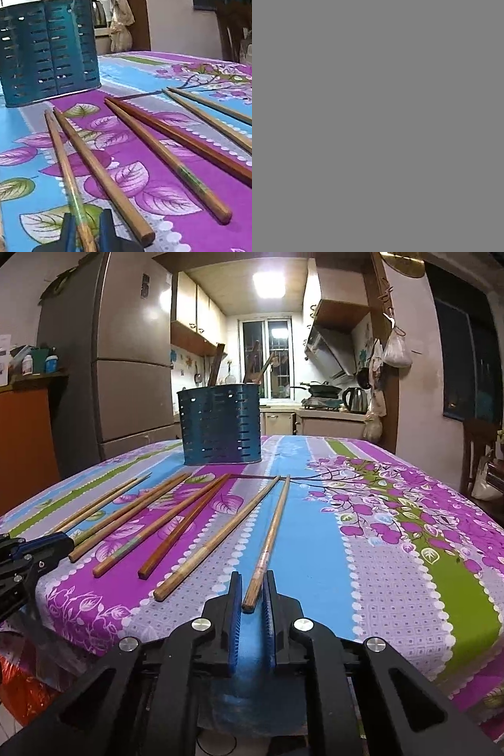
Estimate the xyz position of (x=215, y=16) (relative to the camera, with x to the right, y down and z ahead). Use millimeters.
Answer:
(627, -750, 1748)

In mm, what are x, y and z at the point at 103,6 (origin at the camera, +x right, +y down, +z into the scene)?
(-130, -799, 1739)

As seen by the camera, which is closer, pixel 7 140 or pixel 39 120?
pixel 7 140

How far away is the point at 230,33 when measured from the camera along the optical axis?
1756mm

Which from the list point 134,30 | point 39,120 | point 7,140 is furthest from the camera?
point 134,30

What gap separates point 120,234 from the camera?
0.401ft

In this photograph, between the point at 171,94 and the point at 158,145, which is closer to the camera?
the point at 158,145

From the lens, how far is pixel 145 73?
465mm

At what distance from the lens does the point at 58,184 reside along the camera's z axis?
170 millimetres

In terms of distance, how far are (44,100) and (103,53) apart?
1.404 meters

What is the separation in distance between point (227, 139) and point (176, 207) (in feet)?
0.319

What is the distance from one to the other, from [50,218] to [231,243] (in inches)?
3.61

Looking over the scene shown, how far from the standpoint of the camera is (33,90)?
0.364m

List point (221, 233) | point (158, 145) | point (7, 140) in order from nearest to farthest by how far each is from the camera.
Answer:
point (221, 233) → point (158, 145) → point (7, 140)

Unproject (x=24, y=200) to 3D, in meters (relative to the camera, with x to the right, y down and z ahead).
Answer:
(-0.060, 0.044, 0.155)

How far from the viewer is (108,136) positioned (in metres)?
0.235

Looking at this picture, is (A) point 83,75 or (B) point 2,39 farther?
(A) point 83,75

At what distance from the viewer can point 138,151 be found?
0.204 metres

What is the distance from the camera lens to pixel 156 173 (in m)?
0.174

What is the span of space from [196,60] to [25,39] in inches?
15.74

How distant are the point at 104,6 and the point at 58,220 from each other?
1796 mm

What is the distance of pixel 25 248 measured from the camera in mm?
116

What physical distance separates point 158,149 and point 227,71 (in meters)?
0.326
